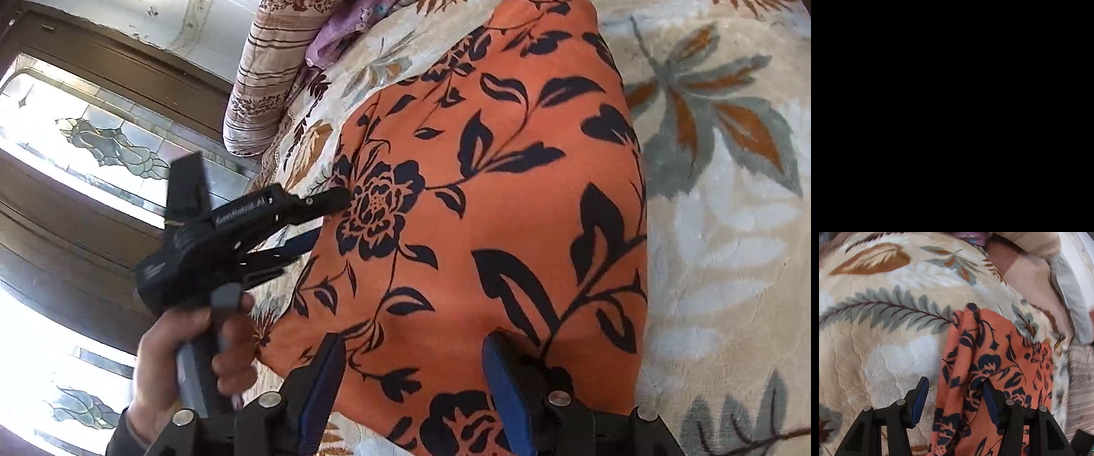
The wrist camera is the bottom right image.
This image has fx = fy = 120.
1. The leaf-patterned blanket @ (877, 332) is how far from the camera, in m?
0.108 m
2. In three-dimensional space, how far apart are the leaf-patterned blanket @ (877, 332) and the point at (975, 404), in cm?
12.5 cm
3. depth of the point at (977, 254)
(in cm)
26.3 cm
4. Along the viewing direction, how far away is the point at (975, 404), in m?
0.097 m
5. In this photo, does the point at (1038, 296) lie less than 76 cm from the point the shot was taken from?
Yes
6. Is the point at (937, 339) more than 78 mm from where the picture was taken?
Yes
